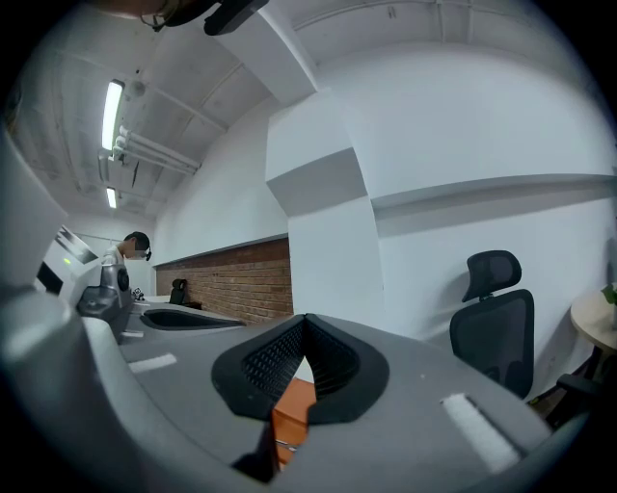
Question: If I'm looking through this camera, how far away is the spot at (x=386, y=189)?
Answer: 54.8 cm

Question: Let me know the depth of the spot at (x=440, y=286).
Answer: 52.7 cm

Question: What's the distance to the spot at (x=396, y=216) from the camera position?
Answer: 66.0 cm

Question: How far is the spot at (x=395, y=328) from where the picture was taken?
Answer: 59.7 cm

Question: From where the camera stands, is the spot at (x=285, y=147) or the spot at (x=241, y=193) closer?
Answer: the spot at (x=285, y=147)

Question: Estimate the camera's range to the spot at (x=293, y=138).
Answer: 59.7 cm

